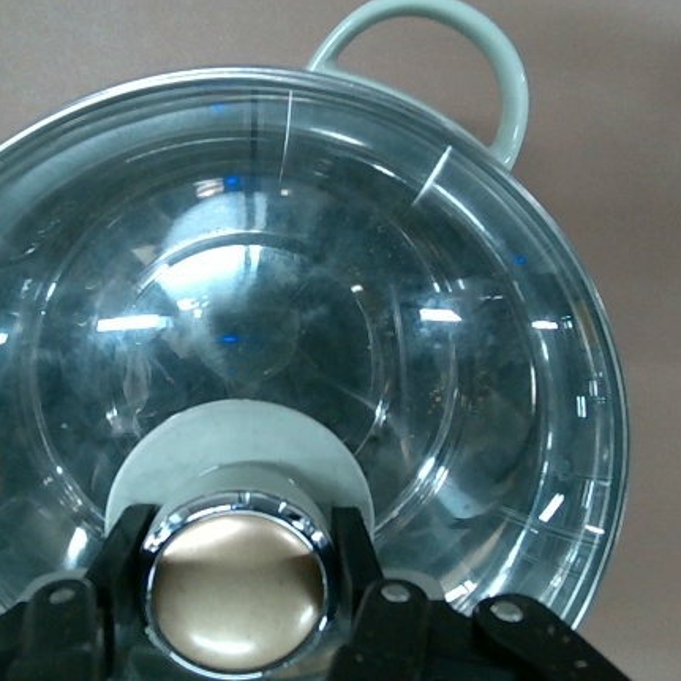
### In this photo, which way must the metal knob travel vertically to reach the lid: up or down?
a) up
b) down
a

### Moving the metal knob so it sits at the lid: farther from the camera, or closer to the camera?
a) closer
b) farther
b

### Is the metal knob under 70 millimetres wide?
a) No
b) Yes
b

